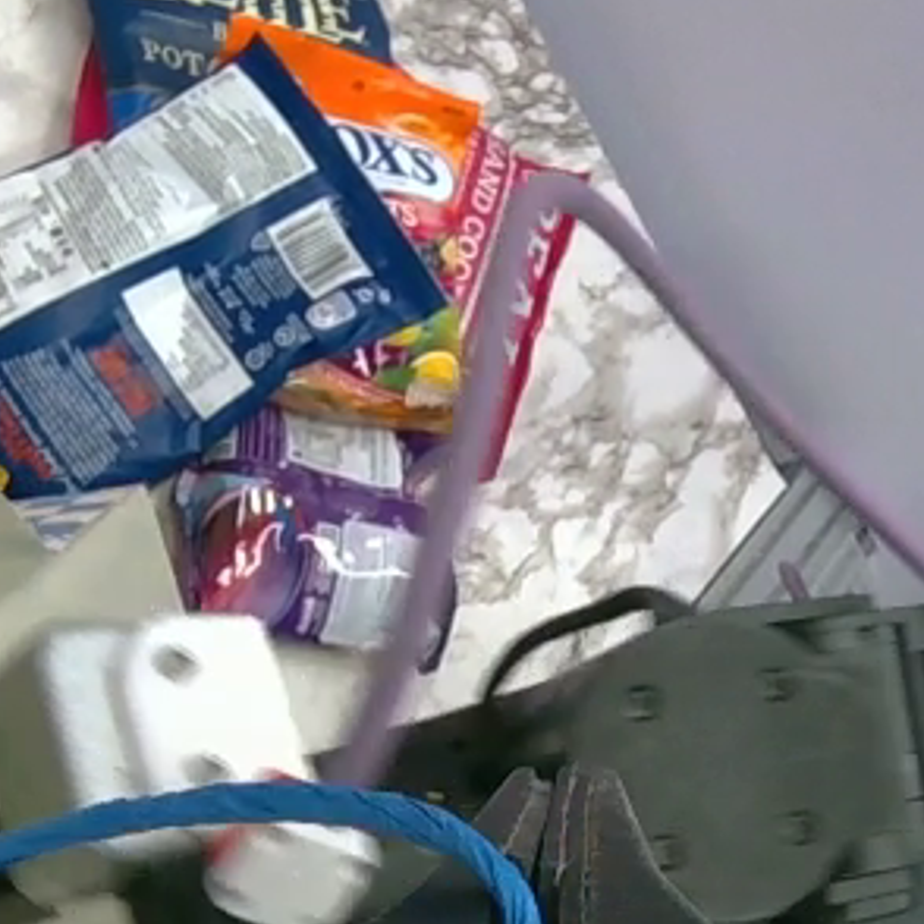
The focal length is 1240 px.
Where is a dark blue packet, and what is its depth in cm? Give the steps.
Location: (83, 315)
Opposite edges: (61, 157), (228, 430)
Size in pixels = sqrt((228 - 61)^2 + (430 - 157)^2) = 320 px
True size: about 11.7 cm
Depth = focal length * true size / size in pixels = 1240 * 11.7 / 320 = 45.3 cm
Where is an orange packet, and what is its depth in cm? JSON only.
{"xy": [403, 127], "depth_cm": 56.9}
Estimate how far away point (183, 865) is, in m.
0.197
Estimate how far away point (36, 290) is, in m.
0.459
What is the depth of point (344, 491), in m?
0.559
